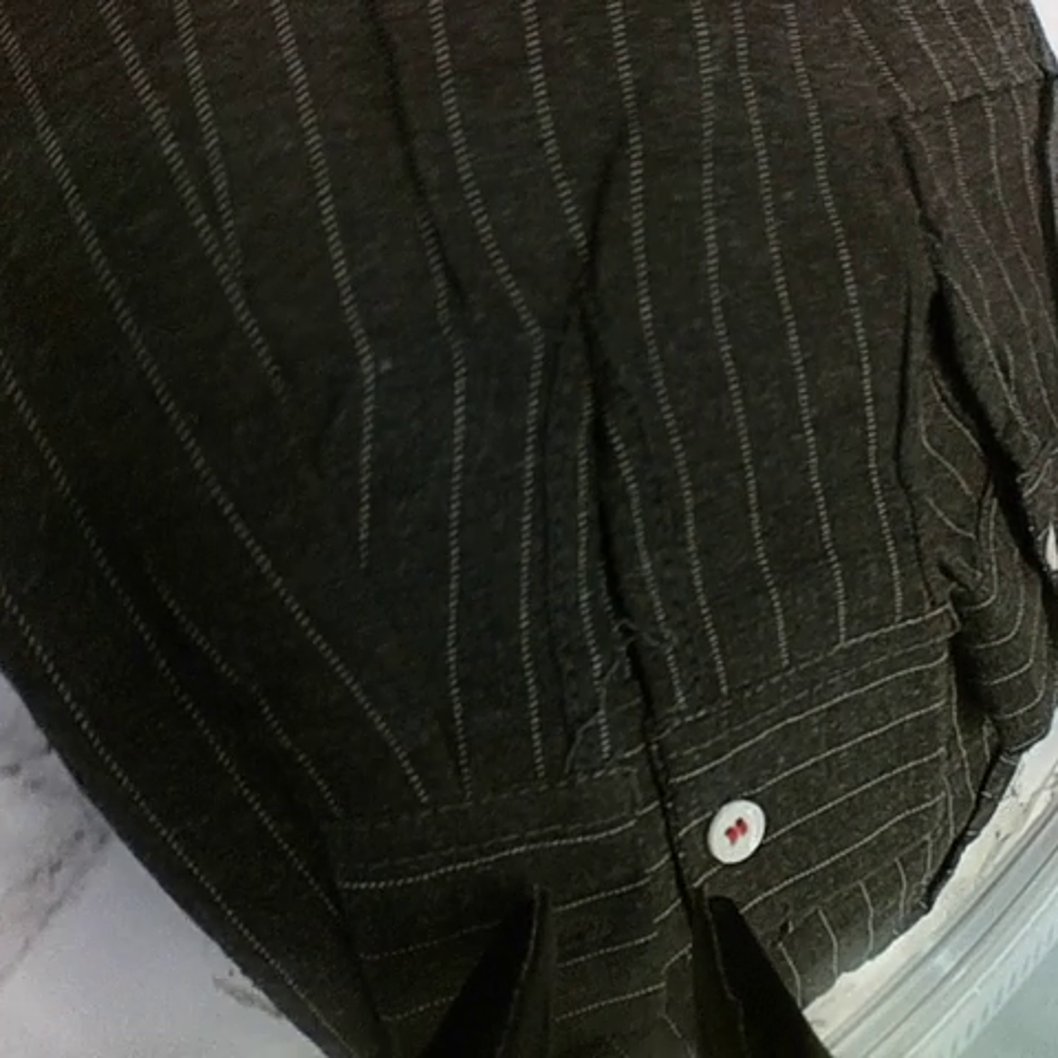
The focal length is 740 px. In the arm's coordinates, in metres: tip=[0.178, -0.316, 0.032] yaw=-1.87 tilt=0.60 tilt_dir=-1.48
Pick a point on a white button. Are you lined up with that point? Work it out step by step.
White button: at (739, 827)
Spot straight below the gripper: (583, 889)
Error right in the image ≈ 0.029 m
Error up in the image ≈ 0.000 m
Image right, in the arm's axes = (cos(yaw), sin(yaw)) = (cos(-1.87), sin(-1.87)) = (-0.295, -0.956)
Image up, in the arm's axes = (-sin(yaw), cos(yaw)) = (0.956, -0.295)
Move = error right · image right + error up · image up = 0.029 · (-0.295, -0.956) + 0.000 · (0.956, -0.295) = (-0.009, -0.028) m
New position = tip + move = (0.178, -0.316) + (-0.009, -0.028) = (0.169, -0.344) m
Length of the move = √((-0.009)² + (-0.028)²) = 0.029 m
Lined up (within 0.02 m)? 0.029 ≥ 0.02, so no
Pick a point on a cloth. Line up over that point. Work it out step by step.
Cloth: at (483, 441)
Spot straight below the gripper: (583, 889)
Error right in the image ≈ -0.010 m
Error up in the image ≈ 0.065 m
Image right, in the arm's axes = (cos(yaw), sin(yaw)) = (cos(-1.87), sin(-1.87)) = (-0.295, -0.956)
Image up, in the arm's axes = (-sin(yaw), cos(yaw)) = (0.956, -0.295)
Move = error right · image right + error up · image up = -0.010 · (-0.295, -0.956) + 0.065 · (0.956, -0.295) = (0.065, -0.010) m
New position = tip + move = (0.178, -0.316) + (0.065, -0.010) = (0.243, -0.326) m
Length of the move = √(0.065² + (-0.010)²) = 0.066 m
Already lined up (within 0.02 m)? 0.066 ≥ 0.02, so no
